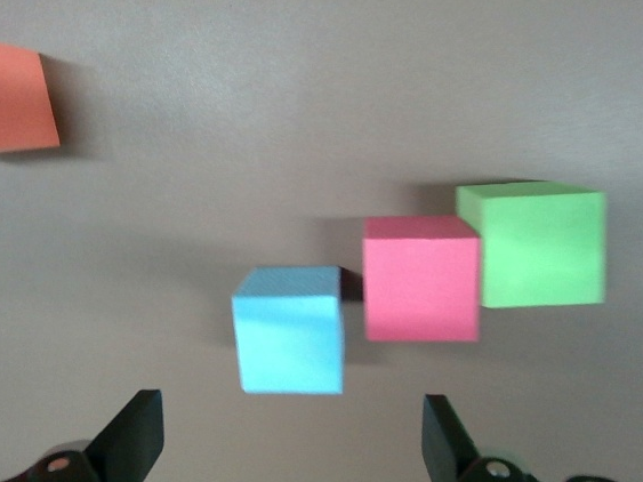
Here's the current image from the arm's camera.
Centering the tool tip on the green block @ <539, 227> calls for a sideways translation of 0.12 metres to the right.
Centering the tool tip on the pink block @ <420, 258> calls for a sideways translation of 0.06 metres to the right.
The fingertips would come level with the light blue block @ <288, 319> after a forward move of 0.09 metres.
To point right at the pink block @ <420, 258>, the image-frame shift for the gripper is up.
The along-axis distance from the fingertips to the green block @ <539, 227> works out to 0.07 metres.
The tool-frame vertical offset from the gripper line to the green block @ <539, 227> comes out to 0.07 metres up.
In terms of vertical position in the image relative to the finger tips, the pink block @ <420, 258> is further up.
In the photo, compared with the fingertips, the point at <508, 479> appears lower.
